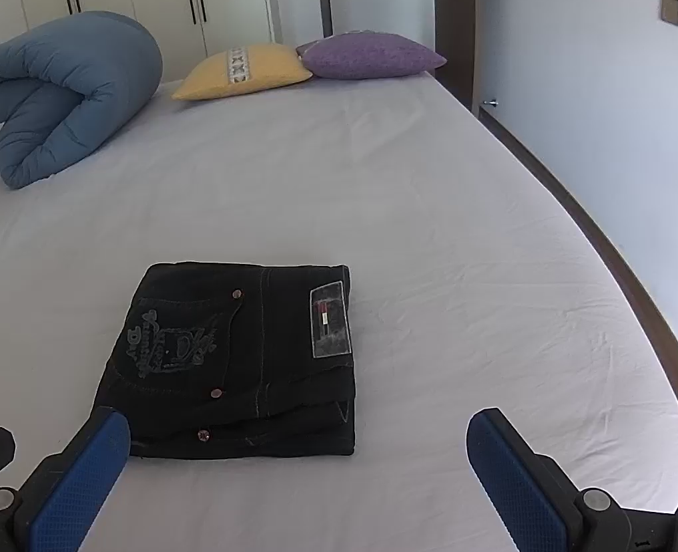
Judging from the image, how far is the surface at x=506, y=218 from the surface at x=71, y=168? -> It's about 0.949m.
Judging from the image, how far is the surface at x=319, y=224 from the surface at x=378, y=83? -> It's about 0.690m.
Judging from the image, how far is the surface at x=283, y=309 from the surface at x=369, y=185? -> It's about 0.310m.
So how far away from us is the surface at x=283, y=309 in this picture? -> Maybe 0.429m.
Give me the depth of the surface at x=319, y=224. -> It's about 0.584m away.
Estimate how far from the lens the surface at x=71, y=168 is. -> Looks like 0.820m.
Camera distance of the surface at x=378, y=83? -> The surface at x=378, y=83 sits about 1.066m away.
